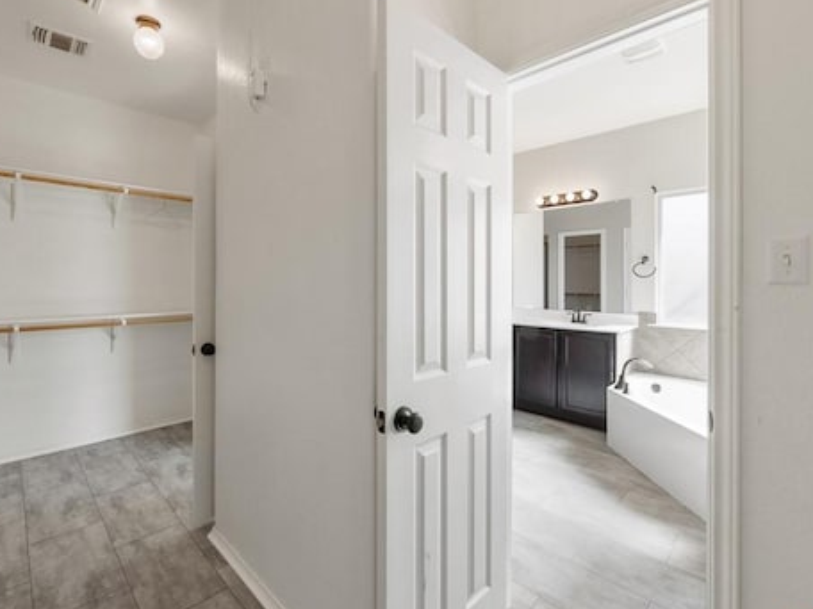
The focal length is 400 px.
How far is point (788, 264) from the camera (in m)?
0.98
